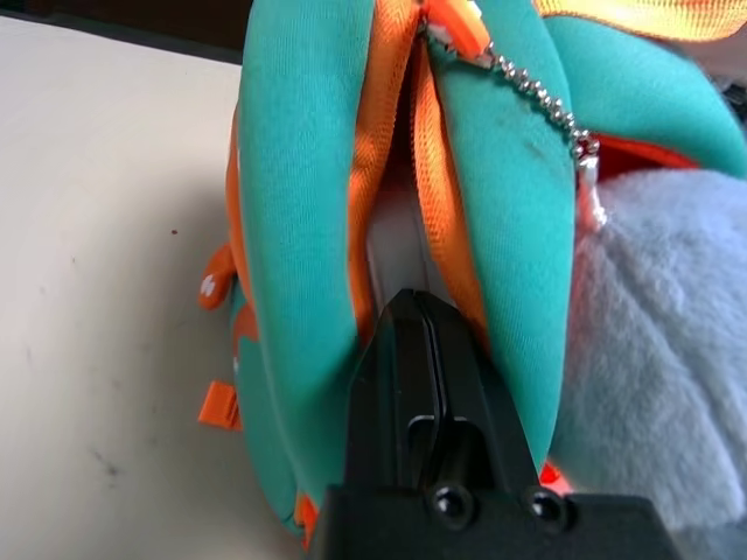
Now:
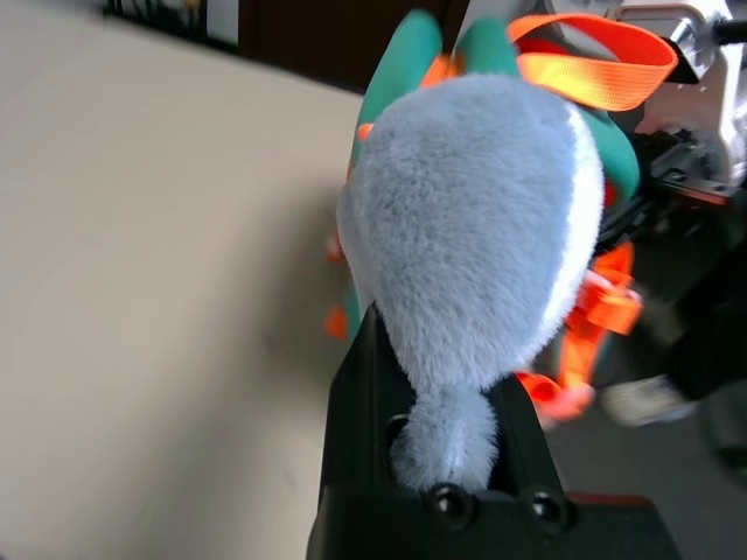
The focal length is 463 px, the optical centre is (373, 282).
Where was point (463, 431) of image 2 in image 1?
moved
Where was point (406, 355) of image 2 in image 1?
moved
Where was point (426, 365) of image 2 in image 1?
moved
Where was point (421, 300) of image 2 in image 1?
moved
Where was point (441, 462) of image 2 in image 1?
moved
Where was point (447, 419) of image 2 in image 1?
moved
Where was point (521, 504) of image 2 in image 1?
on the gripper
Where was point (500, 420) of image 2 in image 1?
on the gripper
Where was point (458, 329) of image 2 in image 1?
moved
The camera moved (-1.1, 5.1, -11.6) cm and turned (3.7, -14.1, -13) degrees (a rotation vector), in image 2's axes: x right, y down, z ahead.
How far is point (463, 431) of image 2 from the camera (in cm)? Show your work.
Match in image 1: it moved, so can't triangulate
Depth by eye ≈ 8.4 cm
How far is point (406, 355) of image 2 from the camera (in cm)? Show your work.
Match in image 1: it moved, so can't triangulate
Depth by eye ≈ 9.4 cm
